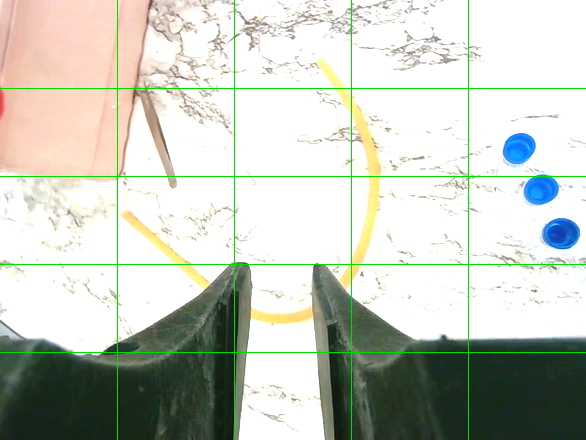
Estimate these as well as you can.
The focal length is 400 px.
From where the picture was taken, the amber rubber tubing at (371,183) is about twenty-nine centimetres away.
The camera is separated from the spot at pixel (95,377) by four centimetres.
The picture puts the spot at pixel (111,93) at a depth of thirty-eight centimetres.
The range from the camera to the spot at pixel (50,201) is forty-six centimetres.
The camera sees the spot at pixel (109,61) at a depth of thirty-seven centimetres.
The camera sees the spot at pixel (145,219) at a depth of thirty-nine centimetres.
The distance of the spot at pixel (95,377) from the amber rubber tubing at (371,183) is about twenty-six centimetres.
